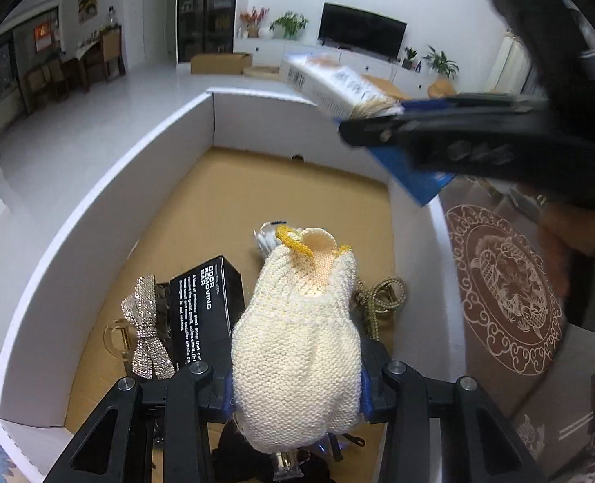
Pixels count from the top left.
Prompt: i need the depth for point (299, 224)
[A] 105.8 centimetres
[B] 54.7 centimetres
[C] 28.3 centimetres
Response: C

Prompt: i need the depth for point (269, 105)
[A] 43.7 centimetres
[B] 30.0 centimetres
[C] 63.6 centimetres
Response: B

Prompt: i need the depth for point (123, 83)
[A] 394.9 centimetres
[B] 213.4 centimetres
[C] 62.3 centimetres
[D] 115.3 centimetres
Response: B

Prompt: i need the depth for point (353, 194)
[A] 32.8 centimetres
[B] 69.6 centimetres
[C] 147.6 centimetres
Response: A

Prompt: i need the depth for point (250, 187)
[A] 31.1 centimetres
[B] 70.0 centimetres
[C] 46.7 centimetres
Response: A

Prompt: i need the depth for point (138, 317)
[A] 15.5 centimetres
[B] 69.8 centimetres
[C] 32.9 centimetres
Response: A

